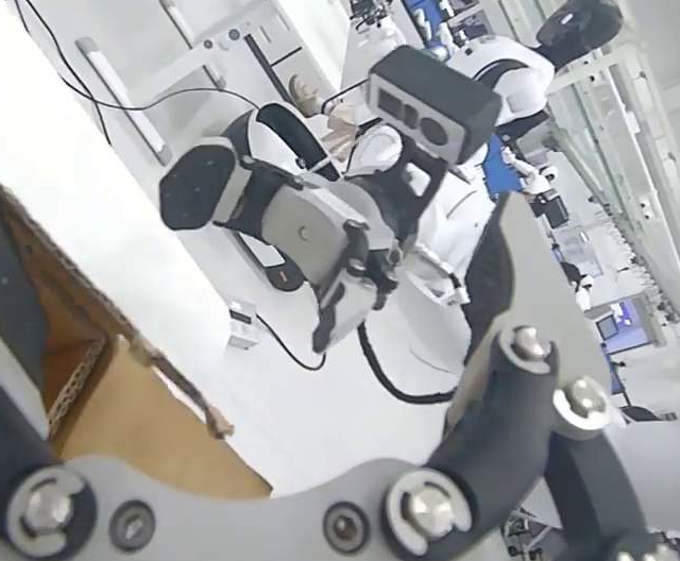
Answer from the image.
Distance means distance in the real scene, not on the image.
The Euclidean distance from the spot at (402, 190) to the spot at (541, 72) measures 4.9 feet.
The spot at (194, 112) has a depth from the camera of 6.4 feet.
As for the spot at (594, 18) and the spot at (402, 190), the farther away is the spot at (594, 18).
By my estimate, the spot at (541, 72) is 5.2 feet from the camera.
